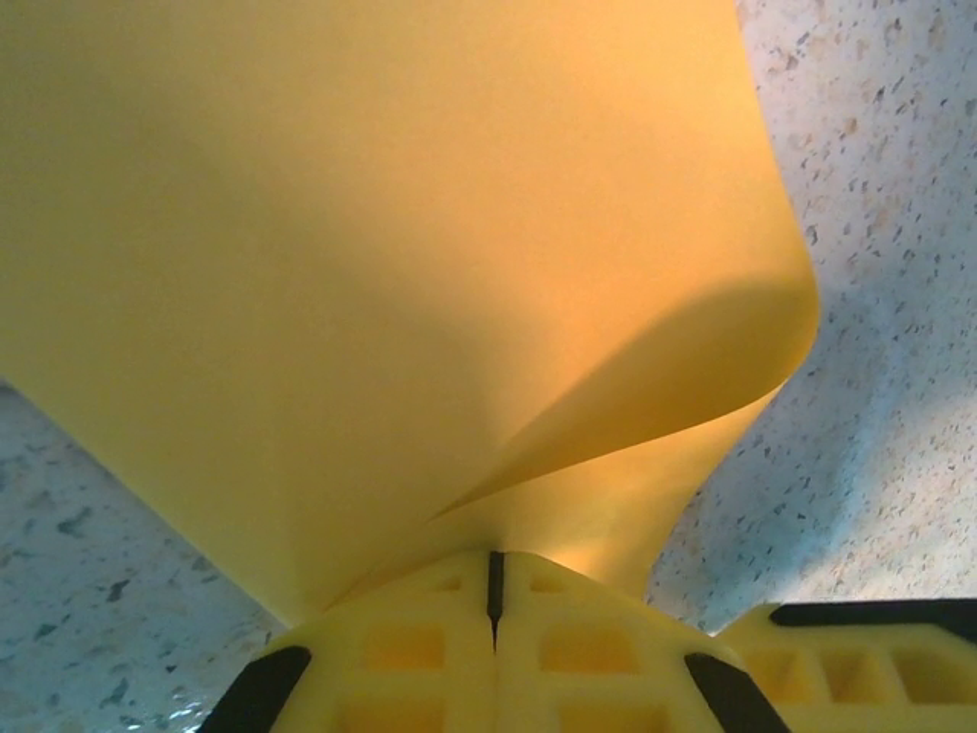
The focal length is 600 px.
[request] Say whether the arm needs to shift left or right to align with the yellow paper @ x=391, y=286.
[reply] left
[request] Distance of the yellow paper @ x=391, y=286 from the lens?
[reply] about 2.8 in
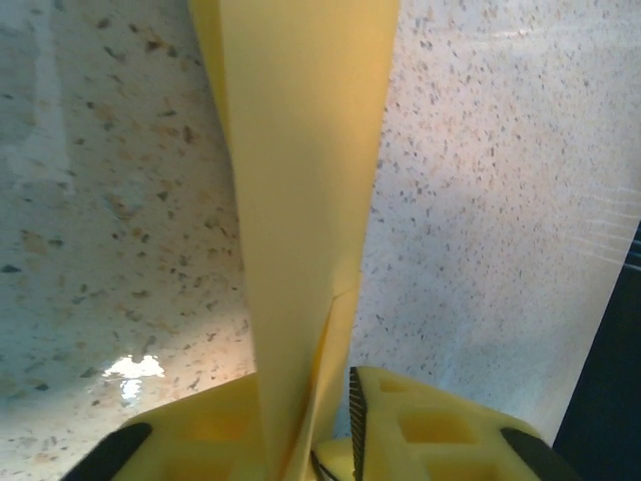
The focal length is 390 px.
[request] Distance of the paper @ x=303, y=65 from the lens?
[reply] about 3.7 in
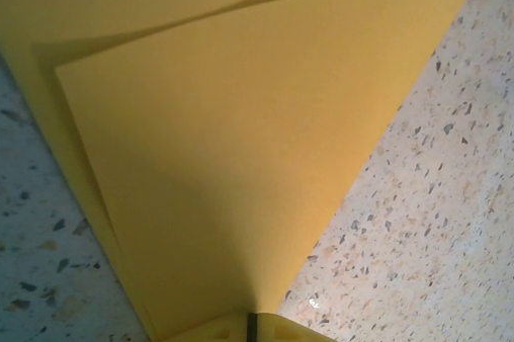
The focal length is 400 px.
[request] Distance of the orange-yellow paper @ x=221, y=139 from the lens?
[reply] about 2.9 in
